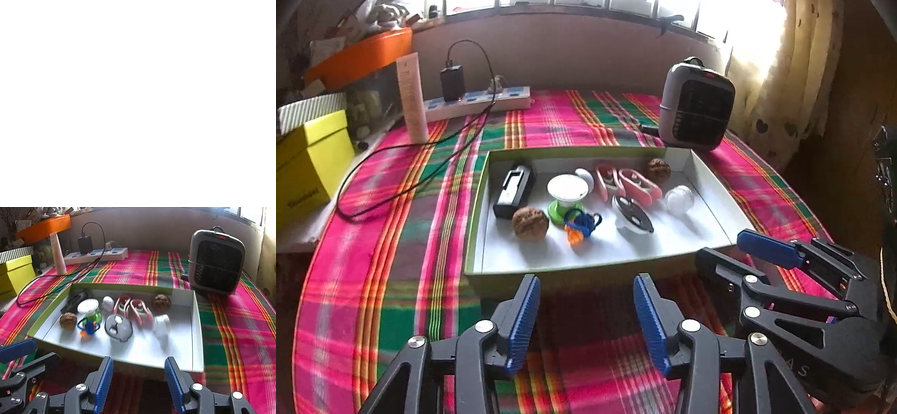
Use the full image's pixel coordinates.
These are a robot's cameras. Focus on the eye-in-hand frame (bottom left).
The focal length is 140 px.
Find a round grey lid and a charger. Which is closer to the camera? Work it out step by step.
Round grey lid: pixel (118, 327), depth ~ 19.2 cm
Charger: pixel (85, 244), depth ~ 42.1 cm
Comparison: 19.2 < 42.1
Closer: round grey lid
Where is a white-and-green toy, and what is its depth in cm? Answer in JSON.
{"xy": [89, 311], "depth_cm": 19.7}
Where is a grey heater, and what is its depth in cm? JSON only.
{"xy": [216, 261], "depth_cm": 22.0}
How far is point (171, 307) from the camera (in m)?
0.241
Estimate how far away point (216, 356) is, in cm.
17.0
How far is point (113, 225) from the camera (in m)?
0.502
